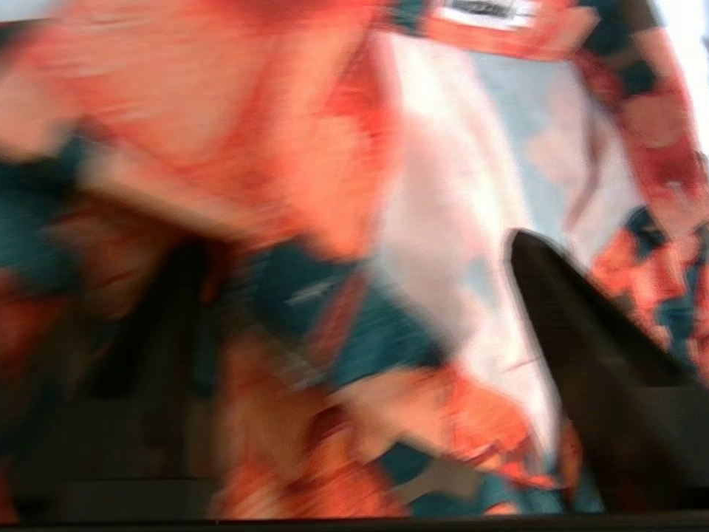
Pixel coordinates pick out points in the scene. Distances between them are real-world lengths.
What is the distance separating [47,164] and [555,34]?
251 millimetres

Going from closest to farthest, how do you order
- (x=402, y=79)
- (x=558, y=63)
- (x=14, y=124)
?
1. (x=14, y=124)
2. (x=402, y=79)
3. (x=558, y=63)

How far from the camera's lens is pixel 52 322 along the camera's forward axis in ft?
0.314

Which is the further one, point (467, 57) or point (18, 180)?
point (467, 57)

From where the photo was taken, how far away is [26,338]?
9.2 centimetres

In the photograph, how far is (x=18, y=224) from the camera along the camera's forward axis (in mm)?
89

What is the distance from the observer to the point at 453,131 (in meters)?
0.211

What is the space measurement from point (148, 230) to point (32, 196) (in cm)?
2.3

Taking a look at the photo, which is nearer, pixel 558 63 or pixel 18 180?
pixel 18 180

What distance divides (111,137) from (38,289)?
0.035 metres

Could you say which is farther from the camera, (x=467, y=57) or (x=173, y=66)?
(x=467, y=57)

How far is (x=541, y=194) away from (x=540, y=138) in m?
0.030

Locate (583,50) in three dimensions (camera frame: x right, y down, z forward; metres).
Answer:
(0.123, -0.116, 0.268)

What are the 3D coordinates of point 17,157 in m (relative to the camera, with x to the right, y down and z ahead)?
(-0.064, -0.021, 0.086)

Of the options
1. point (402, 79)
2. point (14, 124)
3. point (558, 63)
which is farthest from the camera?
point (558, 63)

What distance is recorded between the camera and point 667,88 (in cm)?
26.7

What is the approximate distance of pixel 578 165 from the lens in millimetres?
283

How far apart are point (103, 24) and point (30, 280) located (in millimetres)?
56

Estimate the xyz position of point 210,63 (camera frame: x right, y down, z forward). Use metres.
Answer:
(-0.034, -0.047, 0.110)

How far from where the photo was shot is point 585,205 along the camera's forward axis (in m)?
0.284

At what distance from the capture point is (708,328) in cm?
35.7

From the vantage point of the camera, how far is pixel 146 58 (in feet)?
0.336

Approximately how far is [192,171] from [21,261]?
39 millimetres
